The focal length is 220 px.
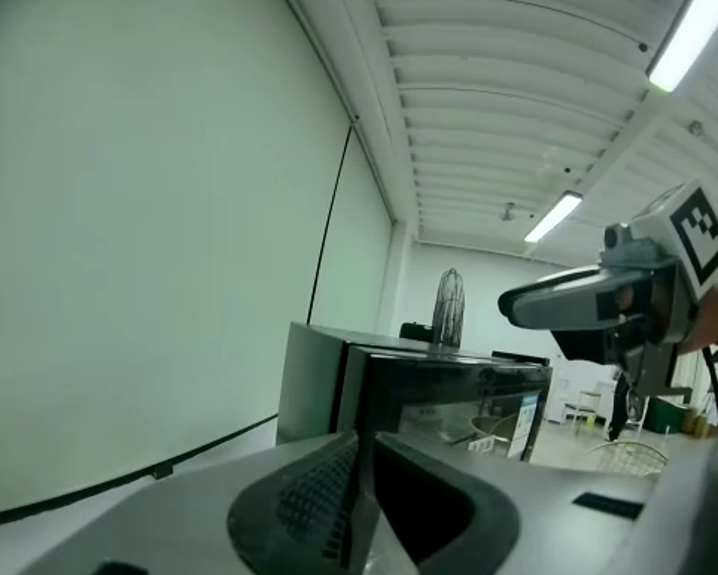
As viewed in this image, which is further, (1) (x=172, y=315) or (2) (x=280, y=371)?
(2) (x=280, y=371)

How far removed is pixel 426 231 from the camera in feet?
12.235

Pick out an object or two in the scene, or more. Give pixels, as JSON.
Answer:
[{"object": "fridge", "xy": [414, 383]}]

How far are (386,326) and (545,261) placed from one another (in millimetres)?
3029

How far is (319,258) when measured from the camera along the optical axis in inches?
56.14

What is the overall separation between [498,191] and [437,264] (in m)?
1.604

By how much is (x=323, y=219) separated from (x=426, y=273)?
269.1cm

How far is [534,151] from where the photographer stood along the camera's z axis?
1642 millimetres

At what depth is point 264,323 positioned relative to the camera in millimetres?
1004

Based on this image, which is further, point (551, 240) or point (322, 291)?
point (551, 240)

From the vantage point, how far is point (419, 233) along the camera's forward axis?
3755 millimetres

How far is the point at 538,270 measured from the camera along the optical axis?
10.879 ft

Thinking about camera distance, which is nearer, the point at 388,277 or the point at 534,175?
the point at 534,175

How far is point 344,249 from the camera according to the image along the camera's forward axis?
1753mm

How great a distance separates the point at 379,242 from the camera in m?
2.624

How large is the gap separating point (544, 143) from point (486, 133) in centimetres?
53.7

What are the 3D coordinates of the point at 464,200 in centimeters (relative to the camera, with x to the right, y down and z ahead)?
(135.3, -117.2, 274.3)

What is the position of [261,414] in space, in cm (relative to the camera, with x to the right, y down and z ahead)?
(-51.1, 64.1, 99.5)
